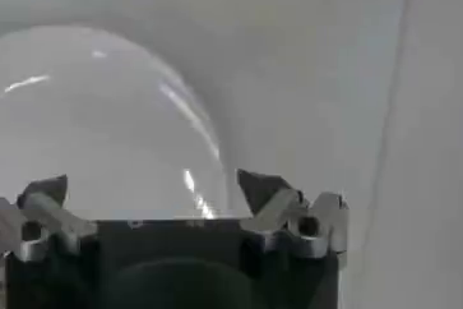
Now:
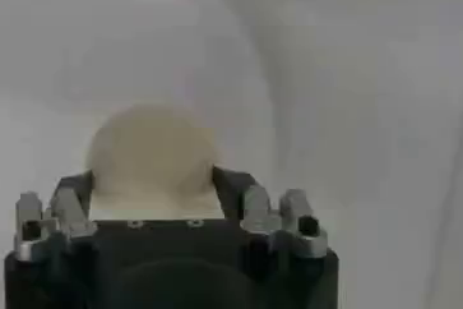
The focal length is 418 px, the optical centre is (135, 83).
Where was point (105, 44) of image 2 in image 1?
[92, 110]
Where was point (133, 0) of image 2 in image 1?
[115, 73]
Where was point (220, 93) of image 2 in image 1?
[188, 147]
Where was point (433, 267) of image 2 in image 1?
[365, 281]
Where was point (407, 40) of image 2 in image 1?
[339, 93]
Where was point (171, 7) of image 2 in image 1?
[147, 77]
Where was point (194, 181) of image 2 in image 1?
hidden
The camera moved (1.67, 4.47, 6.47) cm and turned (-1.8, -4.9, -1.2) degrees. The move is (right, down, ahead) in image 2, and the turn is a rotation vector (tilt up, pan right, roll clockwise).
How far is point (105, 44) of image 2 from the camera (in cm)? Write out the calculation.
In image 1: (92, 110)
Lens distortion: small
Corrected for the turn = (92, 110) rotated by (1.8, 4.9, 1.2) degrees = (128, 96)
Disparity in y = 96 - 44 = 52 px
Pixels from centre = 96 - 83 = 13 px
Depth = (focal length * move down - pixels from centre * move ahead) / disparity = (418 * 4.47 - 13 * 6.47) / 52 = (1868.46 - 84.11) / 52 = 1784.35 / 52 = 34.3 cm
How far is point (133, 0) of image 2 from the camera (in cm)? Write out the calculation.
In image 1: (115, 73)
Lens distortion: small
Corrected for the turn = (115, 73) rotated by (1.8, 4.9, 1.2) degrees = (151, 60)
Disparity in y = 60 - 0 = 60 px
Pixels from centre = 60 - 83 = -23 px
Depth = (focal length * move down - pixels from centre * move ahead) / disparity = (418 * 4.47 - (-23) * 6.47) / 60 = (1868.46 - (-148.81)) / 60 = 2017.27 / 60 = 33.6 cm
